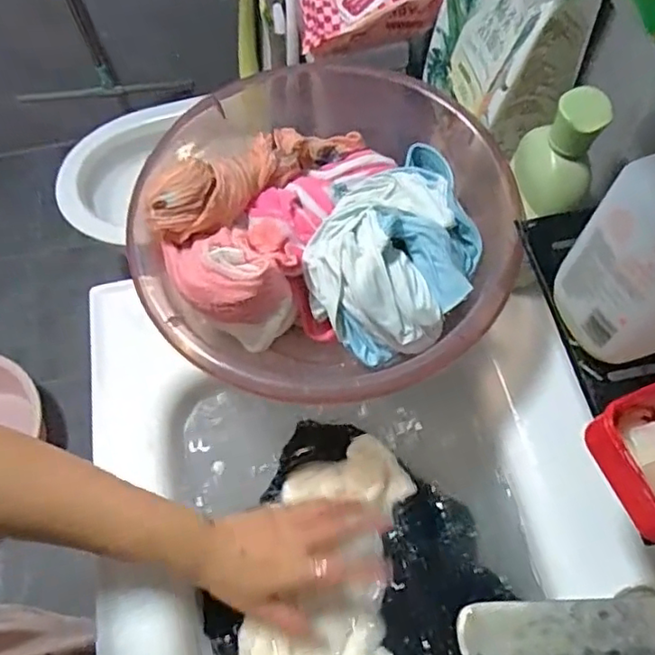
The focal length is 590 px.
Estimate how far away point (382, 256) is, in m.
0.507
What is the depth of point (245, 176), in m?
0.550
